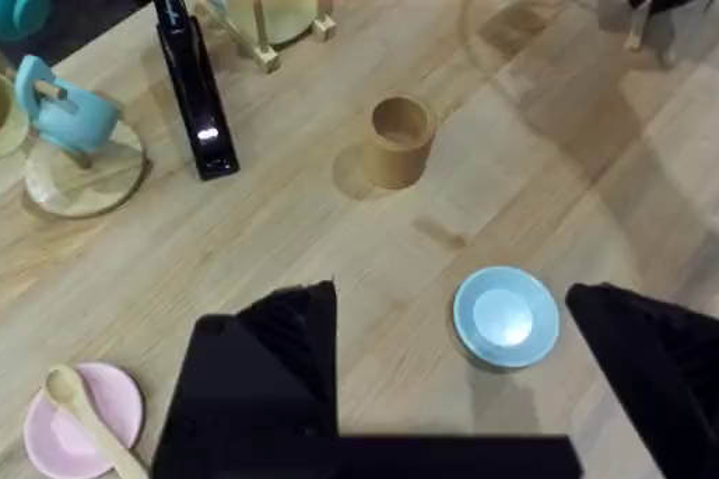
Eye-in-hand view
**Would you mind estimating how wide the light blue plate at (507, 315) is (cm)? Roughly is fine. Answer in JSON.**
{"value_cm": 8}

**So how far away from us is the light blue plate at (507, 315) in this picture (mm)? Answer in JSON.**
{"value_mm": 392}

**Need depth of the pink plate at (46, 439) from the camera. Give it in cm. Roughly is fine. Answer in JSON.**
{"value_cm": 35}

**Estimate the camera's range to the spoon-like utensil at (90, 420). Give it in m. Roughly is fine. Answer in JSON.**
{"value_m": 0.34}

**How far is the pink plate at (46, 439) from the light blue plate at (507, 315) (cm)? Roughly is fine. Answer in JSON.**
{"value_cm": 34}

